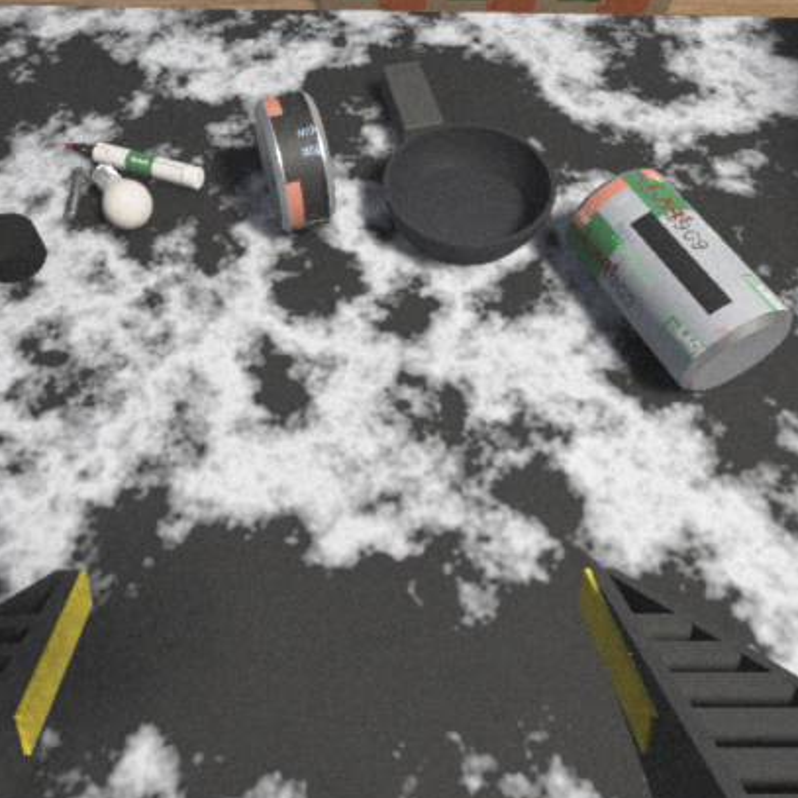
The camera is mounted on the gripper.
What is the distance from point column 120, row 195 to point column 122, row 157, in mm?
Roughly 59 mm
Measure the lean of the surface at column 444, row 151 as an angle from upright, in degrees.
Roughly 21 degrees
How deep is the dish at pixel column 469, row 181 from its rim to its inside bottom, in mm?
Roughly 29 mm
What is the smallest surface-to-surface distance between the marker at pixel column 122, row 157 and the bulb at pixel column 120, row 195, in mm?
Roughly 12 mm
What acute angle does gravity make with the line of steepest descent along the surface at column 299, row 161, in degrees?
Roughly 43 degrees
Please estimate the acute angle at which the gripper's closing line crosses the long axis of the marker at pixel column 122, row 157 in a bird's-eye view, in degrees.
Roughly 21 degrees
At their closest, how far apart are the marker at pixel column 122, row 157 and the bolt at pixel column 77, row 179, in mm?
Roughly 12 mm
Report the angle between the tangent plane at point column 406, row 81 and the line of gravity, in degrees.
Roughly 90 degrees
